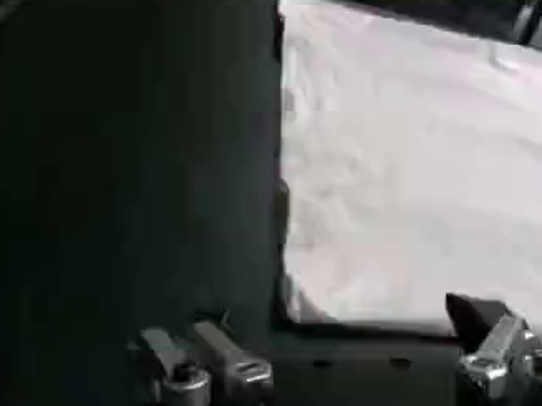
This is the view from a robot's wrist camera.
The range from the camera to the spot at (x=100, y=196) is 32.7 centimeters.
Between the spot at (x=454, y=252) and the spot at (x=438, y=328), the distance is 6.3 centimeters.
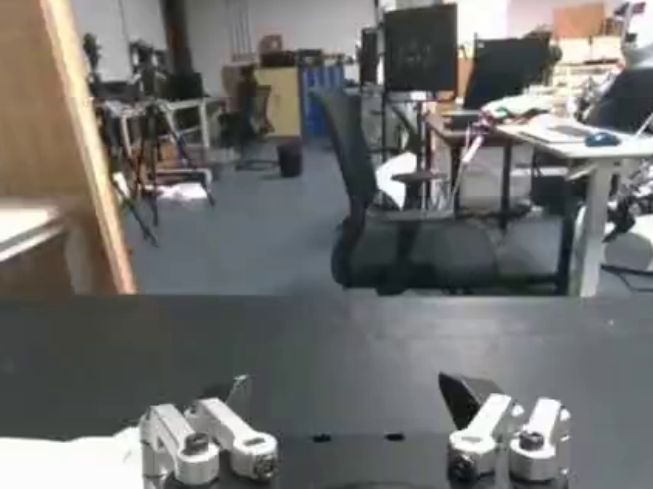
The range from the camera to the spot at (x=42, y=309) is 60.8 centimeters.
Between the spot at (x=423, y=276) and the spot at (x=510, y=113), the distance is 105.1 centimeters.
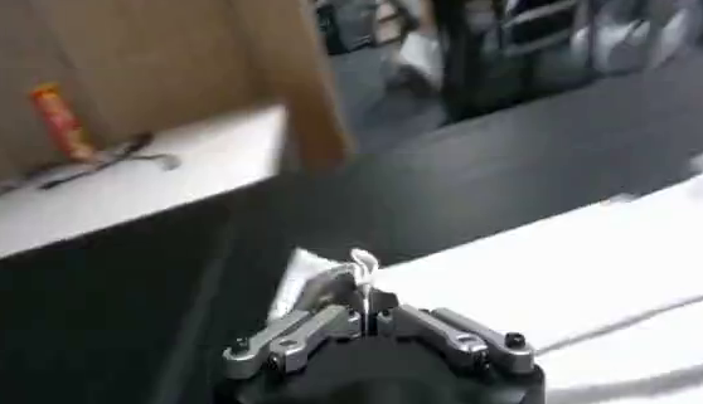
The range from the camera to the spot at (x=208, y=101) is 134.4 centimeters.
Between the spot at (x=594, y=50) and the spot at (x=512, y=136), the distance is 236.5 centimeters.
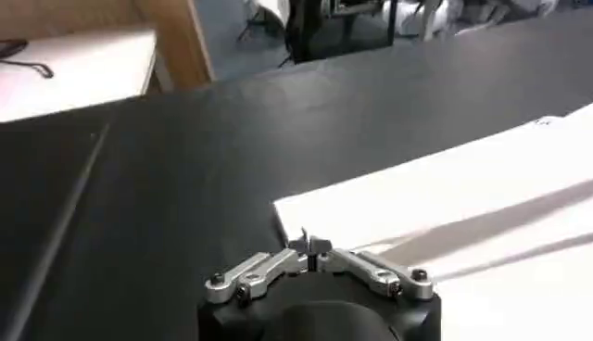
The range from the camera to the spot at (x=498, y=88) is 46.7 centimeters.
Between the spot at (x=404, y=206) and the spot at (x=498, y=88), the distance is 31.2 centimeters.
